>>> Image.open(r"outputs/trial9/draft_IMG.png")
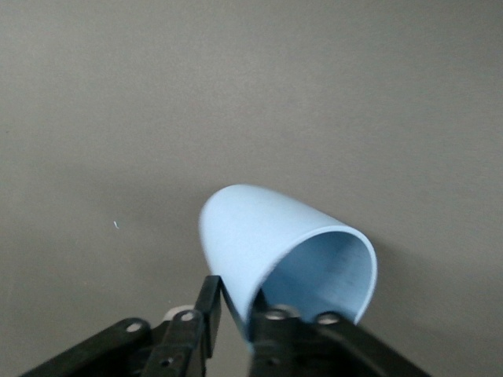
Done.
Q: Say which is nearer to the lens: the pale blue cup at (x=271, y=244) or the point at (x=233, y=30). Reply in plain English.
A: The pale blue cup at (x=271, y=244), by the look of it.
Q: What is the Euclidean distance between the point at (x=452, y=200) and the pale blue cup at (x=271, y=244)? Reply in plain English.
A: Just about 14.1 centimetres.
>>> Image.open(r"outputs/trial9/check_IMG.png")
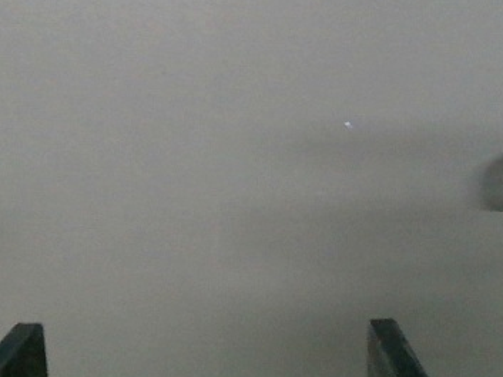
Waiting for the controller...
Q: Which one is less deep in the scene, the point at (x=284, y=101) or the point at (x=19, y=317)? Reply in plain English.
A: The closer one is the point at (x=284, y=101).
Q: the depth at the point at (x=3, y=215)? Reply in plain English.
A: 59.3 centimetres from the camera.
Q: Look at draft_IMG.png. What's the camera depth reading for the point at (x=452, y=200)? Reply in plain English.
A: Approximately 20.2 centimetres.
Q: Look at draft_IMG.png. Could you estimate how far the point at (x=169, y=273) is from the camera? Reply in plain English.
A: Looks like 28.2 centimetres.
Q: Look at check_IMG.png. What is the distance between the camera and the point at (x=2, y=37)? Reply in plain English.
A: It's roughly 53.2 centimetres from the lens.
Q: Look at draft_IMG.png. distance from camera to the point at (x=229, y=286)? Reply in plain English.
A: 14.7 centimetres.
